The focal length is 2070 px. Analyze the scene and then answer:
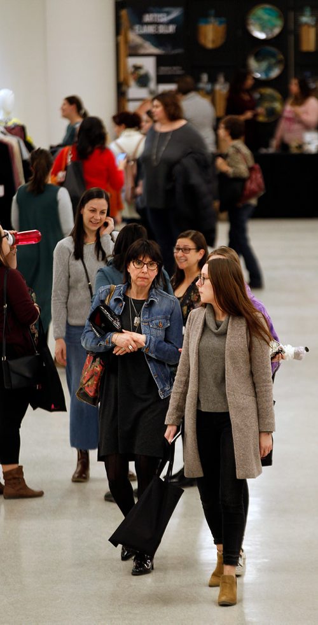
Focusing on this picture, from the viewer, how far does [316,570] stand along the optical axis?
28.2 ft

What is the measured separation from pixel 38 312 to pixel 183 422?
1813 millimetres

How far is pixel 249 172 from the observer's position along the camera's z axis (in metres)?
20.5

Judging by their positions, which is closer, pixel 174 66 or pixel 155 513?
pixel 155 513

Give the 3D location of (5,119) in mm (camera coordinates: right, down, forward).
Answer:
(-1282, -1605, 17266)

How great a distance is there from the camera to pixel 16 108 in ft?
73.6

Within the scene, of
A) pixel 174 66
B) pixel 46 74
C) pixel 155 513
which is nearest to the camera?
pixel 155 513

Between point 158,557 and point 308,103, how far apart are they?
2341cm

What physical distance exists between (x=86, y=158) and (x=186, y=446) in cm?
733

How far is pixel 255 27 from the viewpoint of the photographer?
35969mm

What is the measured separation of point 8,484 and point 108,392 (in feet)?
6.50

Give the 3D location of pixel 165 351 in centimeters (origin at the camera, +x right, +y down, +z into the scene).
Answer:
(3, 16, 845)

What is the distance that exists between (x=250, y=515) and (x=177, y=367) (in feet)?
6.02

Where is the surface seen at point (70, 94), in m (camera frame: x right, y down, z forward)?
(-1.13, -2.79, 26.48)

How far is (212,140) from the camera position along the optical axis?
1153 inches

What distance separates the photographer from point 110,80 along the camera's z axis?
93.5 feet

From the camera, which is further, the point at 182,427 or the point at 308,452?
the point at 308,452

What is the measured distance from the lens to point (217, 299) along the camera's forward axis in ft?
25.2

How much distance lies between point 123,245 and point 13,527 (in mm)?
1500

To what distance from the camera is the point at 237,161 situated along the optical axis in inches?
790

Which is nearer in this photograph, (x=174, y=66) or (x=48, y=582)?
(x=48, y=582)

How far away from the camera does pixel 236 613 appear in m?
7.78

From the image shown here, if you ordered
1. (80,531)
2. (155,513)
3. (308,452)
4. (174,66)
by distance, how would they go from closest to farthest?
(155,513), (80,531), (308,452), (174,66)
